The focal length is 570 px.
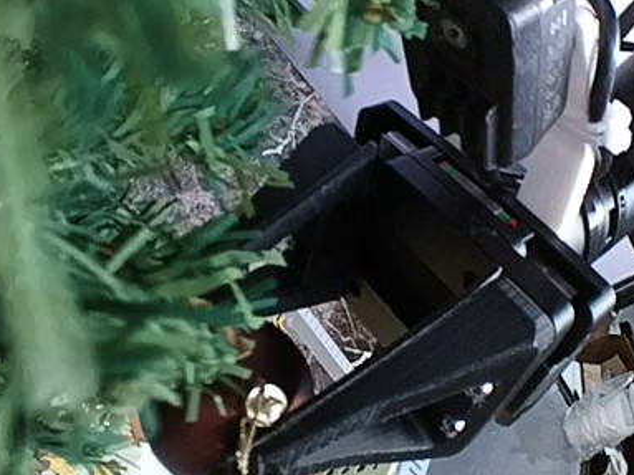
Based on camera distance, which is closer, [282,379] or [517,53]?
[517,53]

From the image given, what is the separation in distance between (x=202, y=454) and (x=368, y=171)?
0.306ft

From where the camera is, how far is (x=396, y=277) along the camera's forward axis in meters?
0.18

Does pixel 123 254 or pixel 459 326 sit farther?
pixel 459 326

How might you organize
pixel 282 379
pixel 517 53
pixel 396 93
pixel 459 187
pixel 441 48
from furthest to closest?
pixel 396 93
pixel 459 187
pixel 282 379
pixel 441 48
pixel 517 53

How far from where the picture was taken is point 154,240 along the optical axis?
0.11 m

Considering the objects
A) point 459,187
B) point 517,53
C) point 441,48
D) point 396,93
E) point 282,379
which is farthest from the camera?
point 396,93

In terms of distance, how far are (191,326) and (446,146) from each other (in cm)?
10.8

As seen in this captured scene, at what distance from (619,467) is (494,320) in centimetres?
348.2

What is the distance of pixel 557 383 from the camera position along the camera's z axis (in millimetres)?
927

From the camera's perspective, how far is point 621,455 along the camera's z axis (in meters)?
2.93

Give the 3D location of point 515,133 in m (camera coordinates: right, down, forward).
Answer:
(0.043, -0.021, 0.116)

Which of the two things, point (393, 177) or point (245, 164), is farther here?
point (393, 177)

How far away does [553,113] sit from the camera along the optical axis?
12.0cm

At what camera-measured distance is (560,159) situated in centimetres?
14.2

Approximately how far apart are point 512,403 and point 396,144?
0.285 feet

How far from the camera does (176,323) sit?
0.312 feet

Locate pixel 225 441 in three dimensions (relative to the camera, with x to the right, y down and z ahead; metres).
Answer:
(-0.021, 0.049, 0.130)

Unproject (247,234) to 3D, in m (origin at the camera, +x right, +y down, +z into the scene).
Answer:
(-0.019, -0.001, 0.153)

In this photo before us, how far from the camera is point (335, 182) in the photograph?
164mm

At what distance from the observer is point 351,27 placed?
0.255ft

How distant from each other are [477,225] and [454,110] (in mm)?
36

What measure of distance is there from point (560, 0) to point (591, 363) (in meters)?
3.81
